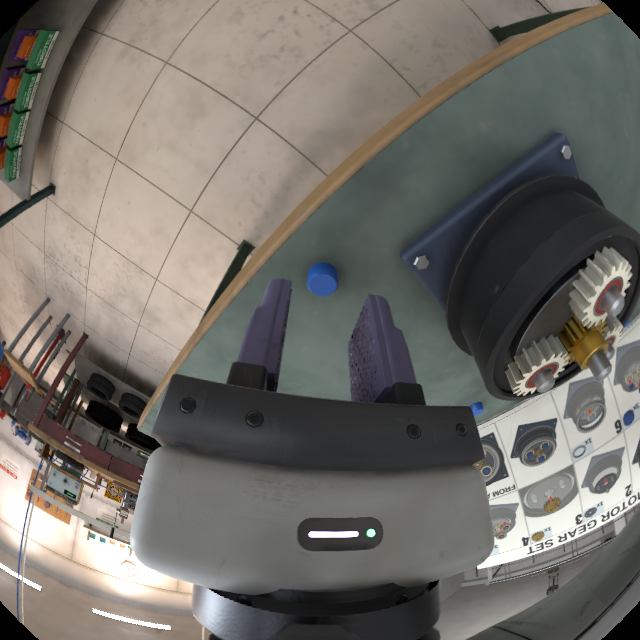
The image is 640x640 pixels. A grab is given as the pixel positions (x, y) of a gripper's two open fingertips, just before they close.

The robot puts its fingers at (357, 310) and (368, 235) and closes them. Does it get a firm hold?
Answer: No

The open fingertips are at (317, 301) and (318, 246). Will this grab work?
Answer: Yes

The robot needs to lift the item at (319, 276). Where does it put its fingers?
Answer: [[289, 275], [355, 277]]

